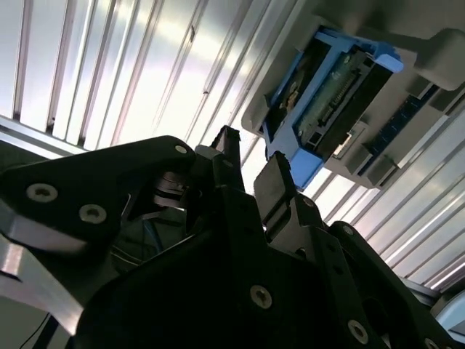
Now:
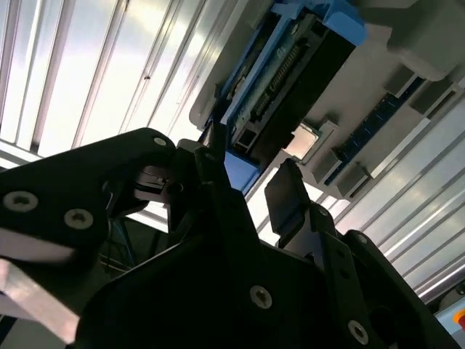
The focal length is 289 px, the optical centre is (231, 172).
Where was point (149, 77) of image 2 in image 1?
[207, 92]
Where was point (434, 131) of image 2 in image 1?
[453, 125]
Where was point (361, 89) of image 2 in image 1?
[387, 93]
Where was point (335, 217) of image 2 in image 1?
[365, 205]
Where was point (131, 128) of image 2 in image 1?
[191, 135]
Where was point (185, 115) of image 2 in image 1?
[238, 122]
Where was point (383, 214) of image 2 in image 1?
[409, 201]
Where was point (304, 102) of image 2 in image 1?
[356, 111]
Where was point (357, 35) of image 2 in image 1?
[396, 67]
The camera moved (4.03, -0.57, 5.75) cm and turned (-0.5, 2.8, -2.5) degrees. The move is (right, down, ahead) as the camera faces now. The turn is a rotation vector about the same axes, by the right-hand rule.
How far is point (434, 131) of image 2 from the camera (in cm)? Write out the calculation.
In image 1: (453, 125)
Lens distortion: small
Corrected for the turn = (453, 125) rotated by (0.5, -2.8, 2.5) degrees = (433, 133)
Shift in y = 133 − 131 = 2 px, too small to triangulate
Depth ≈ 30.5 cm
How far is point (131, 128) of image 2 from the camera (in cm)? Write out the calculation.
In image 1: (191, 135)
Lens distortion: small
Corrected for the turn = (191, 135) rotated by (0.5, -2.8, 2.5) degrees = (178, 130)
Shift in x = 178 − 131 = 47 px
Pixels from centre = 178 − 231 = -53 px
Depth = (focal length × move right − pixels from centre × move ahead) / shift = (289 × 4.03 − (-53) × 5.75) / 47 = (1164.67 − (-304.75)) / 47 = 1469.42 / 47 = 31.3 cm
